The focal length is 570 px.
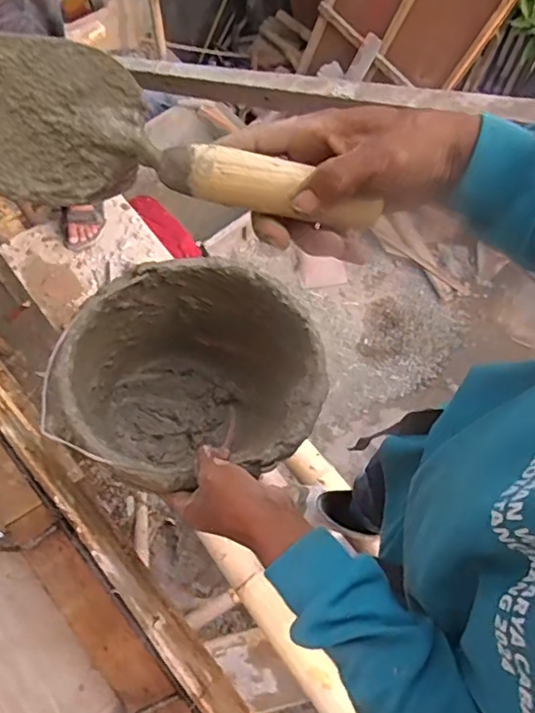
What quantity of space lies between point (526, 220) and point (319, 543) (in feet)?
0.882

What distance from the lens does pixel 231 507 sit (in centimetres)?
43.2

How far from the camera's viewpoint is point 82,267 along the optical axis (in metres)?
1.542

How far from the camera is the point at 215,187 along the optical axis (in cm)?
33.3

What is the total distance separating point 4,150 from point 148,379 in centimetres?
37.8

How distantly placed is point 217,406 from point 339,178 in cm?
41.9

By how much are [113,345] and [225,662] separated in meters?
1.704

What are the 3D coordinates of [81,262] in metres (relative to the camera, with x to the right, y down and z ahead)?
(-0.500, -0.252, 1.546)

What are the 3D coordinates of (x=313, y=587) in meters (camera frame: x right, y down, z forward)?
(0.033, 0.167, 0.414)

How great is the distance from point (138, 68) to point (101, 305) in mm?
766

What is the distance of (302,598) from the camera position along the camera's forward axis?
0.416 m

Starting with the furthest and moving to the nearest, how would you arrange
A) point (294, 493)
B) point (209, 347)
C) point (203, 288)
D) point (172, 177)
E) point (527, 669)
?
1. point (294, 493)
2. point (209, 347)
3. point (203, 288)
4. point (172, 177)
5. point (527, 669)

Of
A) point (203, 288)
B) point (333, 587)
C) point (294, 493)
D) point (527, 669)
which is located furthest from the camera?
point (294, 493)

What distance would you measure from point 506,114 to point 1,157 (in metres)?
0.488

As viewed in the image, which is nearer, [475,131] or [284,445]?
[475,131]

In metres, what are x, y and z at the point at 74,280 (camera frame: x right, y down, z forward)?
(-0.511, -0.201, 1.522)

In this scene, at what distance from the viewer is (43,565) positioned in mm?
608

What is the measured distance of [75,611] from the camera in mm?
598

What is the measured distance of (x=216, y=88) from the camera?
96.1 cm

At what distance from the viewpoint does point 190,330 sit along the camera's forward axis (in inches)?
25.94

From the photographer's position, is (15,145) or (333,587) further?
(333,587)

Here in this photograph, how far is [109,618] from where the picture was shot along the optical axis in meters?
0.613

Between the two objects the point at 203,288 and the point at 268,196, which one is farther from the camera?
the point at 203,288
